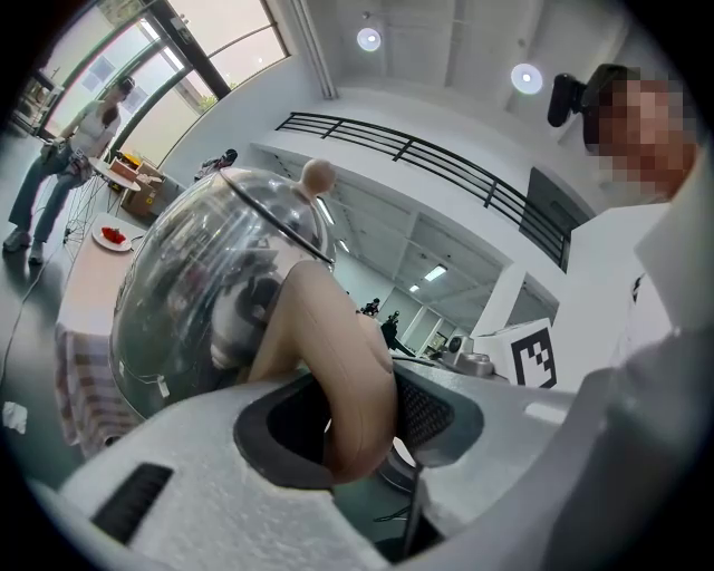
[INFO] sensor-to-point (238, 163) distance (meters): 2.86
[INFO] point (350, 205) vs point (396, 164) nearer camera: point (396, 164)
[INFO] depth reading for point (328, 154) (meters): 2.42
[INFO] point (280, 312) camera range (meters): 0.09
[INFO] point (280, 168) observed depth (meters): 4.00
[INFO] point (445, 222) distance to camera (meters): 2.00
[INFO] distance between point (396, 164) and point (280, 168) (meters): 3.60
